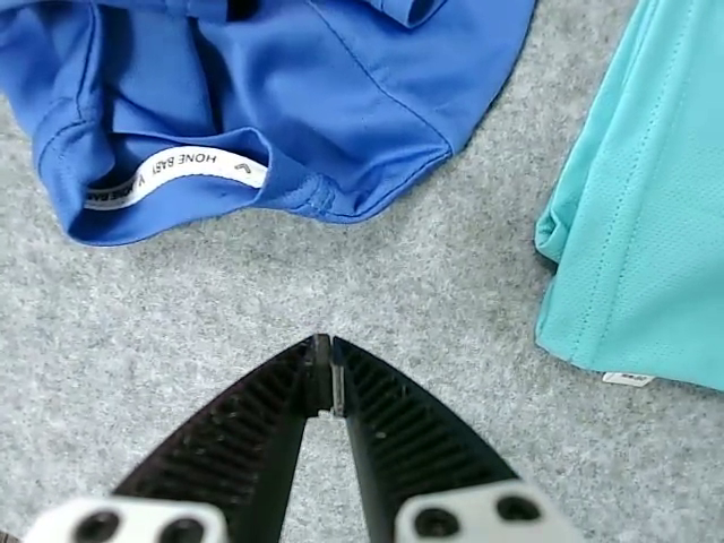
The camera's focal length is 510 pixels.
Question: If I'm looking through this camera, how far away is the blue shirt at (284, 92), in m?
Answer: roughly 0.168 m

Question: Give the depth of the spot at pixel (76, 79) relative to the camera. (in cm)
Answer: roughly 15.1 cm

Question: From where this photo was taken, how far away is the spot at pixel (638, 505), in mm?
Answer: roughly 188 mm

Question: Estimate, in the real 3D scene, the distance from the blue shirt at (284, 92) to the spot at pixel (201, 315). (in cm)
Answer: roughly 9.1 cm

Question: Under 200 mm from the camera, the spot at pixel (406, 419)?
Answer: yes

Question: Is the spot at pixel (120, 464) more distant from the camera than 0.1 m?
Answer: yes

